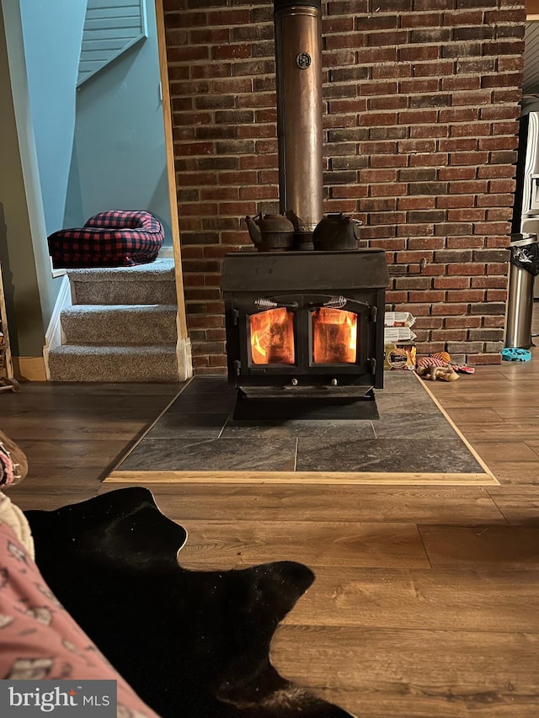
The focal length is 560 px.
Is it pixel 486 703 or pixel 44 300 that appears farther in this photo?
pixel 44 300

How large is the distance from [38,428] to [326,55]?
7.64ft

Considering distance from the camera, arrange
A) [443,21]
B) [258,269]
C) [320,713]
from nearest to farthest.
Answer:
1. [320,713]
2. [258,269]
3. [443,21]

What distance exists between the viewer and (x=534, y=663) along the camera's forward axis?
1118 millimetres

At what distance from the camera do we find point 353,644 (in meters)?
1.18

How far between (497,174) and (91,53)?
3398 mm

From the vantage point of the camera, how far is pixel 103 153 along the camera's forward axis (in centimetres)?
461

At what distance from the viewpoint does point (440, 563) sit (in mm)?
1445

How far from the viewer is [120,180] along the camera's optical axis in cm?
465

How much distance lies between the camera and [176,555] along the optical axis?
58.7 inches

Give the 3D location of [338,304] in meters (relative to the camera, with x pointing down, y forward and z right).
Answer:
(-0.22, 2.23, 0.27)

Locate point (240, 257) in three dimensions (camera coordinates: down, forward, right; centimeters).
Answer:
(-42, 229, -12)

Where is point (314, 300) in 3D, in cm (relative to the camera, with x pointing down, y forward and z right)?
(-23, 223, 18)

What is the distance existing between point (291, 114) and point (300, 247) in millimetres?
575

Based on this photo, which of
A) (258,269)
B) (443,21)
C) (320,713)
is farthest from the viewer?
(443,21)

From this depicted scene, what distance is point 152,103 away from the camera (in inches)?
179

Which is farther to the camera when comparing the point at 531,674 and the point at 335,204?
the point at 335,204

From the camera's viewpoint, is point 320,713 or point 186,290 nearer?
point 320,713

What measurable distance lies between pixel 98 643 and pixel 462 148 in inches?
112

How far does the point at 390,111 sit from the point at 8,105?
202 cm

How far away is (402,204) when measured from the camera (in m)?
3.04

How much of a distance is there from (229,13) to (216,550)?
8.65 feet

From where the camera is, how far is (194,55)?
9.50 ft
